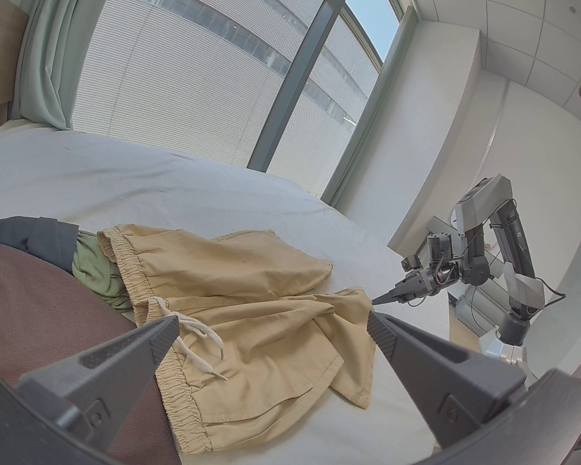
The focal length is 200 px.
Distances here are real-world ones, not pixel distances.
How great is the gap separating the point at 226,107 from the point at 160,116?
43.2cm

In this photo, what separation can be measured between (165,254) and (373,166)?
216.3 centimetres

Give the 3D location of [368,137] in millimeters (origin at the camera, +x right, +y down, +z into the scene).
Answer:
(845, -985, 1963)

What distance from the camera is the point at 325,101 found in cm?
156.3

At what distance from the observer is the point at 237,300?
29.9cm

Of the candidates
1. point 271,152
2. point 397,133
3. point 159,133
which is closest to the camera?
point 159,133

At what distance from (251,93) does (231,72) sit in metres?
0.22

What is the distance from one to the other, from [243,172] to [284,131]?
564 millimetres

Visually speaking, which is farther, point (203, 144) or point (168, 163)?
point (203, 144)

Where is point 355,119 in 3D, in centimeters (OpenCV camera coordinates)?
(73.4, -122.2, 198.6)

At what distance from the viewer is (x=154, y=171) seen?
1.968 feet

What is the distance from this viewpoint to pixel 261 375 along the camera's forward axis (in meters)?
0.23

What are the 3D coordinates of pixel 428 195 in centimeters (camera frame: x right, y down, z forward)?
(164.7, -40.4, 214.2)

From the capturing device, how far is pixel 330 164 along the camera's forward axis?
211.8 centimetres

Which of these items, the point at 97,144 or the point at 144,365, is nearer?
the point at 144,365

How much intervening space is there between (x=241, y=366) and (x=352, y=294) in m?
0.27

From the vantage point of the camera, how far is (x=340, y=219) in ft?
4.17

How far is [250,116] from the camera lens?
129.7 centimetres

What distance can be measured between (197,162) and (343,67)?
1.59m

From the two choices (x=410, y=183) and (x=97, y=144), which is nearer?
(x=97, y=144)

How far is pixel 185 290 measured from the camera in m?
0.25

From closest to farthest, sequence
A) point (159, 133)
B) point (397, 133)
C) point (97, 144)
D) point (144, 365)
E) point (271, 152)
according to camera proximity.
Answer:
point (144, 365)
point (97, 144)
point (159, 133)
point (271, 152)
point (397, 133)

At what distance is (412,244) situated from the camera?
2325 millimetres
